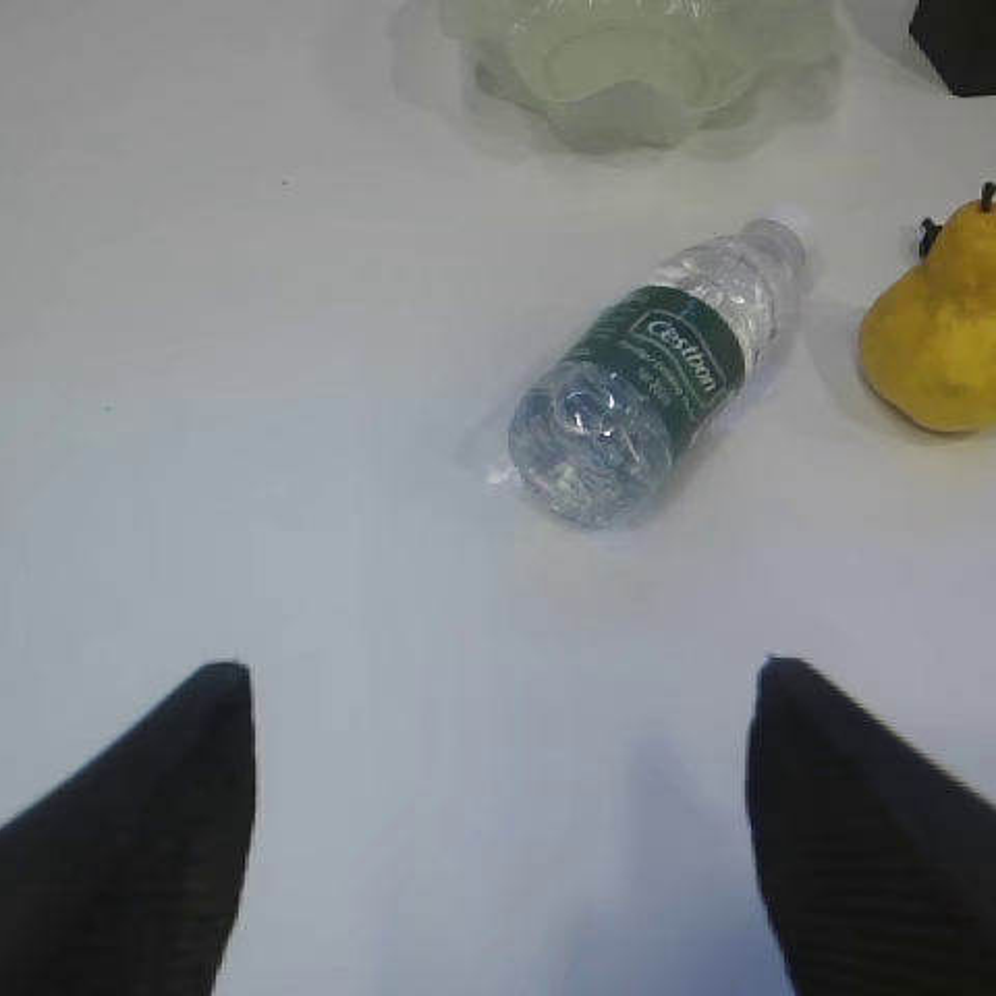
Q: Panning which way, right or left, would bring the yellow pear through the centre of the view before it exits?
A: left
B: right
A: B: right
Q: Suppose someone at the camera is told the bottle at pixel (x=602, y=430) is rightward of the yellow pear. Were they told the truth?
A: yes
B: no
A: B: no
